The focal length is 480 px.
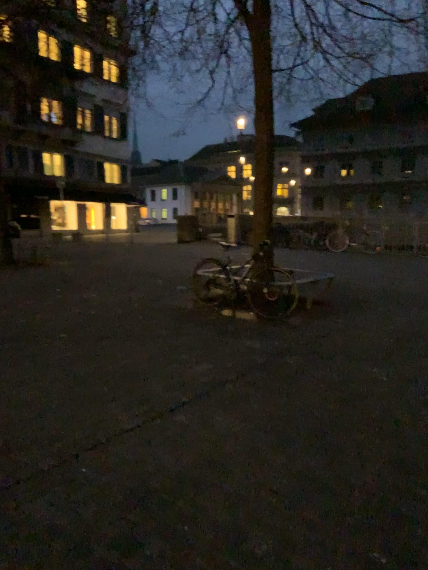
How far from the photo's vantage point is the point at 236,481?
2375 millimetres

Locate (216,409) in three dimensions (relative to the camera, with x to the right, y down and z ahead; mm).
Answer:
(21, 895, 3246)

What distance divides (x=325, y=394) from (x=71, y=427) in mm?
1827

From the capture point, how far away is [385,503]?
2.23m

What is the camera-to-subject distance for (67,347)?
15.1 ft

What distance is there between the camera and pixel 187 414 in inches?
124

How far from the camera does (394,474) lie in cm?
249

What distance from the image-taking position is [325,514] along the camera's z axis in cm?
213

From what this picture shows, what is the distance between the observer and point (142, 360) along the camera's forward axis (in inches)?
167

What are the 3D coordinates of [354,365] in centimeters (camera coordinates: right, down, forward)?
(125, 77, 421)

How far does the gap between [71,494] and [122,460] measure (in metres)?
0.36

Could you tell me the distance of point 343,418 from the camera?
3.14 meters

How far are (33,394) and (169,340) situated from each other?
170cm

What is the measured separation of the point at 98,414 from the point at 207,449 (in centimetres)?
84

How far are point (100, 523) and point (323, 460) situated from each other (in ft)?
4.01

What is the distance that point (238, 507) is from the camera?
84.9 inches

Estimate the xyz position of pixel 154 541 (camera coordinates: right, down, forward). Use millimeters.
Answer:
(-238, 1054, 1908)
